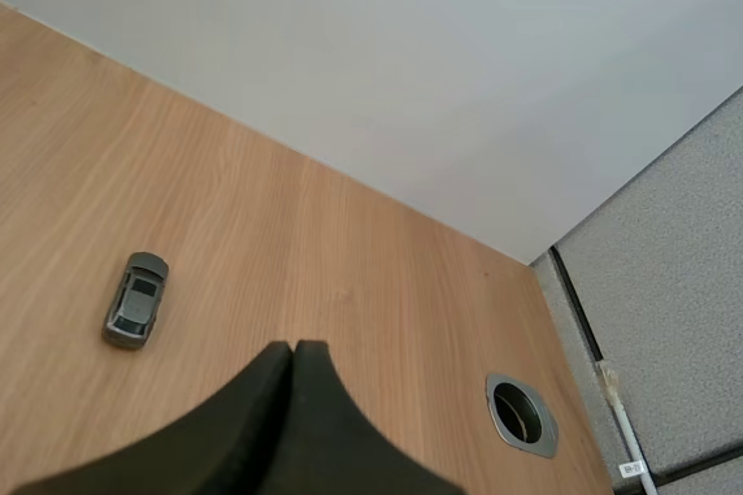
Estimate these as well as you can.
the small dark grey toy car width estimate (inches):
1.0
the small dark grey toy car distance from lens (inches):
11.4
